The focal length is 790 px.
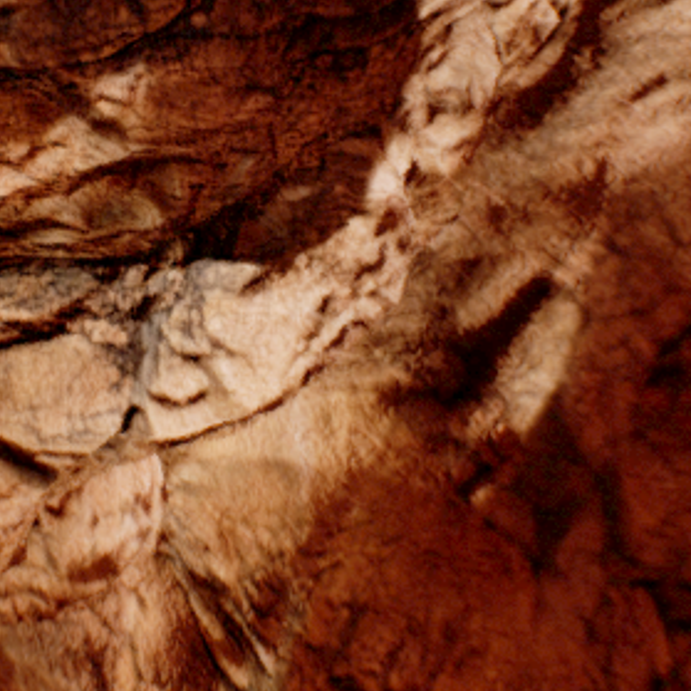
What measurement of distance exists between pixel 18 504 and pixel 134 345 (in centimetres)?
237

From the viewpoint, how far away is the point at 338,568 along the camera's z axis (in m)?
8.25

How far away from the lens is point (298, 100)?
10084mm

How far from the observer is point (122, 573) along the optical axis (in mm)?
8935

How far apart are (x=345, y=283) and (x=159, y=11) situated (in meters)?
4.67

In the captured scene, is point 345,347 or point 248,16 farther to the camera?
point 248,16

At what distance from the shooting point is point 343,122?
991 centimetres

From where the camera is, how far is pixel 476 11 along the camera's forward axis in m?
9.31

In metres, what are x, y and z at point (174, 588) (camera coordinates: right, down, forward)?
(-1.82, 2.44, 8.59)

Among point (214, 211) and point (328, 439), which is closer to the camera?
point (328, 439)

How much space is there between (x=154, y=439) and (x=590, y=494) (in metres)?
4.43

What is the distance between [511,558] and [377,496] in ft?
4.47

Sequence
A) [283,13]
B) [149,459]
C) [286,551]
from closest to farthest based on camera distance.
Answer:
[286,551], [149,459], [283,13]

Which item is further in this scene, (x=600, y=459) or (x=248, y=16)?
(x=248, y=16)

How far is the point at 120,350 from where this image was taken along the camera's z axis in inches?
378

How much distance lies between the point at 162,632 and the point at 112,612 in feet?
2.33

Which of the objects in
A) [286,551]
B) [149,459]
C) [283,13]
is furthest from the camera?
[283,13]

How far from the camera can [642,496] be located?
28.5 feet

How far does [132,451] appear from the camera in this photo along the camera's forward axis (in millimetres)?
9057

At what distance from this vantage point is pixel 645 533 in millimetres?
8681

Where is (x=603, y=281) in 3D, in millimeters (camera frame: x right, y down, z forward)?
(2502, -720, 8608)

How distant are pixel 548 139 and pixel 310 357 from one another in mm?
3470

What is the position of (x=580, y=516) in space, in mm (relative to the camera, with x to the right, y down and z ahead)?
(2166, 1549, 8729)
